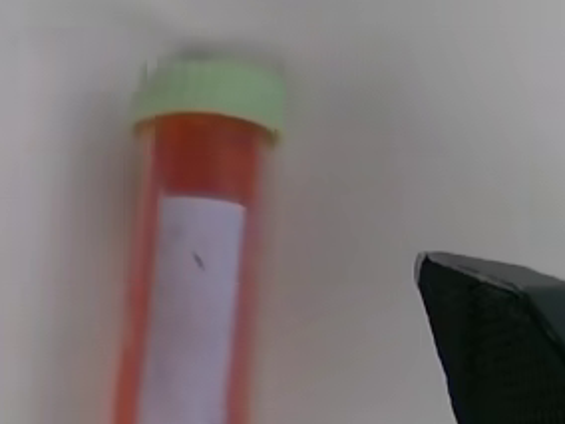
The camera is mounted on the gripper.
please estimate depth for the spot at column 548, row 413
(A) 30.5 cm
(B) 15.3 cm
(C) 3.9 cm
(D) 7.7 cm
D
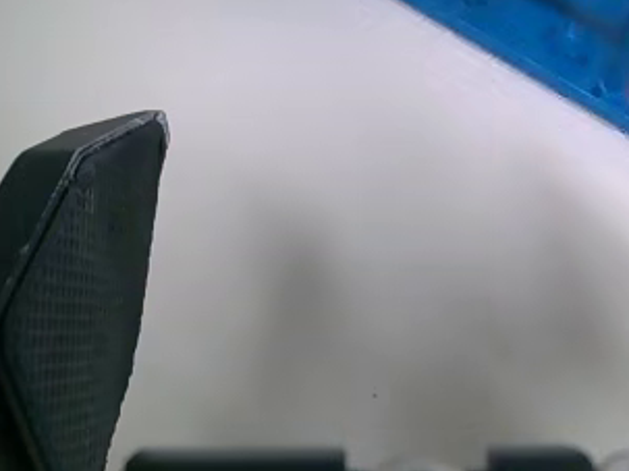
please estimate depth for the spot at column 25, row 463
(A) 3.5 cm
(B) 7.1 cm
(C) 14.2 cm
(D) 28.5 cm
B
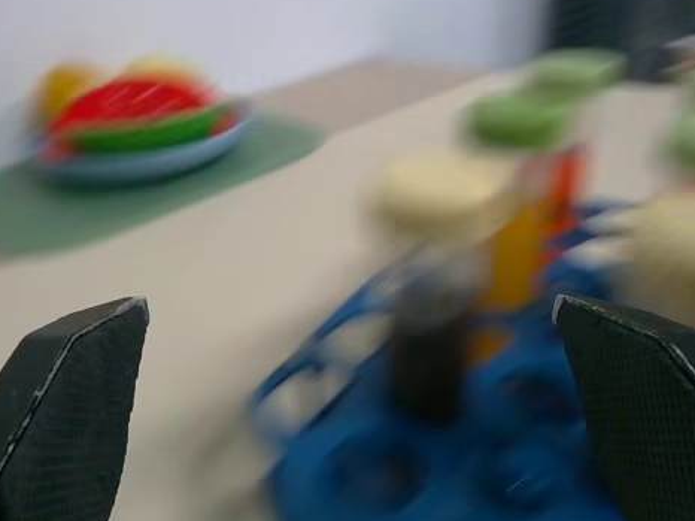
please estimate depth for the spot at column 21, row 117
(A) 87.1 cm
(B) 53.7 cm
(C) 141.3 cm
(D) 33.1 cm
B
